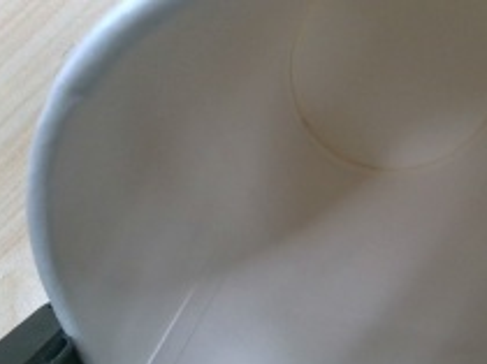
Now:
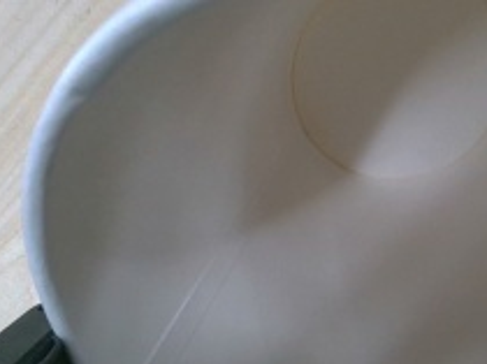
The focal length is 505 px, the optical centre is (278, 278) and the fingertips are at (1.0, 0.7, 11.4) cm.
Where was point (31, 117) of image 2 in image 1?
[30, 140]
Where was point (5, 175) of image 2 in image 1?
[1, 199]
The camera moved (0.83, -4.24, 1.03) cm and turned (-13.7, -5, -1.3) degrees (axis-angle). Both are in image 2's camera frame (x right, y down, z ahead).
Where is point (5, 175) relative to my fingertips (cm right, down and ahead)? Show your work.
In image 1: (1, 199)
Lens distortion: small
Corrected for the turn = (1, 199) rotated by (13.7, 5, 1.3) degrees = (42, 68)
Disparity in y = 68 - 175 = -107 px
Pixels from centre = 68 - 278 = -210 px
Depth = (focal length * move down - pixels from centre * move ahead) / disparity = (505 * (-4.24) - (-210) * 1.03) / (-107) = (-2141.2 - (-216.3)) / (-107) = -1924.9 / (-107) = 18.0 cm
Right of the camera = (x - centre x) * depth / focal length = (5 - 278) * 18.0 / 505 = -9.7 cm
Down from the camera = (y - centre y) * depth / focal length = (175 - 278) * 18.0 / 505 = -3.7 cm
Offset = (right, down, depth) - fingertips = (-9.7, -3.7, 18.0) - (1.0, 0.7, 11.4) = (-10.7, -4.4, 6.6) cm
Is that point where the fingertips would close? no
